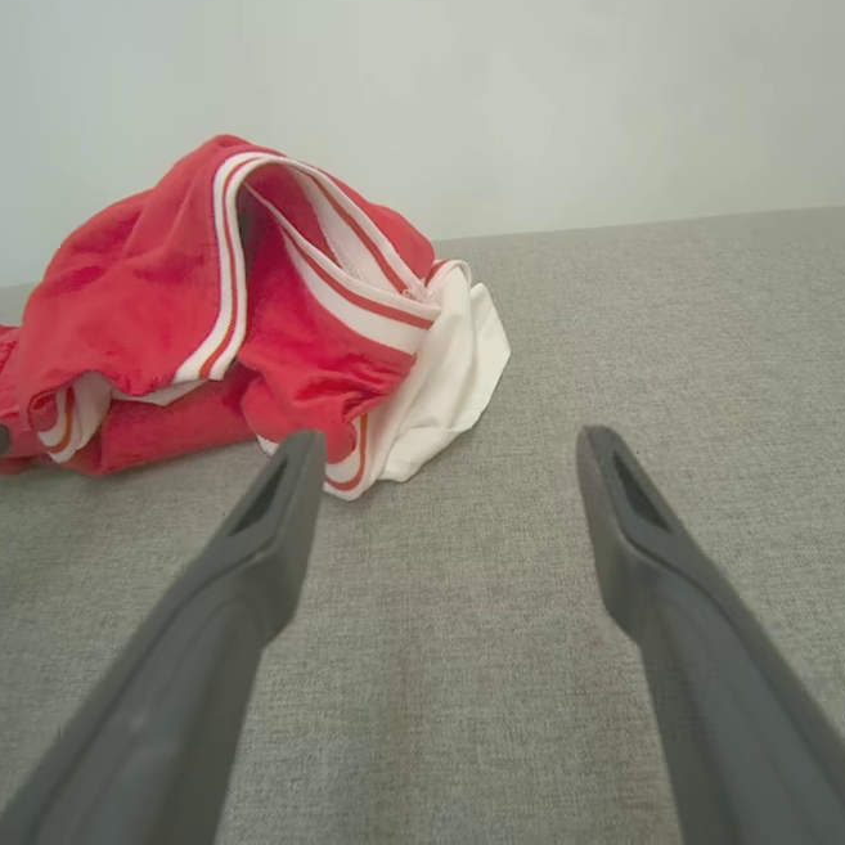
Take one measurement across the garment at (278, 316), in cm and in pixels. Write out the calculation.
Real size ≈ 18.8 cm
Edge pixels: (30, 295), (506, 336)
Size in the image = √((506 - 30)² + (336 - 295)²) = 478 px
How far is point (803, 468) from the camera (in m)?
0.216
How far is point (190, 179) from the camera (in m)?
0.222
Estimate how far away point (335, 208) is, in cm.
20.6
